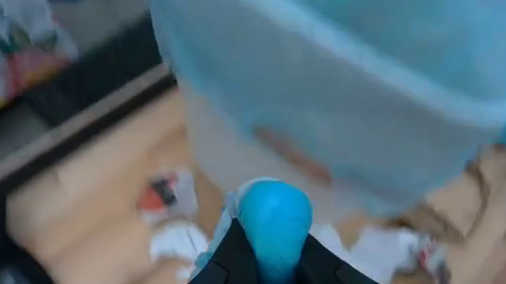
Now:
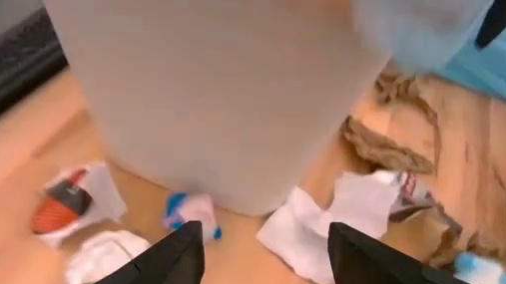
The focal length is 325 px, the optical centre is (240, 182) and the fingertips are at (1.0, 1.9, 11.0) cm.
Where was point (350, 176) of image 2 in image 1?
[377, 228]
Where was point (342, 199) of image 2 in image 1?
[362, 246]
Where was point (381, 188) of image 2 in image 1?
[399, 246]
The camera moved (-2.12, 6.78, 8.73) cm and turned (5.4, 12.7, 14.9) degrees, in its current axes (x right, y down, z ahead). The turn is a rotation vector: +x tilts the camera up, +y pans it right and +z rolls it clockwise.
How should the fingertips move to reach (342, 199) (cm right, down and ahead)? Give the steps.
Match in image 1: (362, 246)
Lens distortion: small
Without the rotation = (362, 246) rotated by (-5.4, -12.7, -14.9) degrees = (303, 250)
Shift in y = 250 − 199 = 51 px
Pixels from centre = 250 − 182 = 68 px
Depth = (focal length × move down − pixels from centre × move ahead) ÷ shift = (325 × 6.78 − 68 × 8.73) ÷ 51 = (2203.5 − 593.64) ÷ 51 = 1609.86 ÷ 51 = 31.6 cm
Right of the camera = (x − centre x) × depth ÷ focal length = (342 − 240) × 31.6 ÷ 325 = 9.9 cm
Down from the camera = (y − centre y) × depth ÷ focal length = (199 − 182) × 31.6 ÷ 325 = 1.7 cm
From the fingertips = (right, down, depth) − fingertips = (9.9, 1.7, 31.6) − (1.0, 1.9, 11.0) = (8.9, -0.2, 20.6) cm
Between the fingers? no
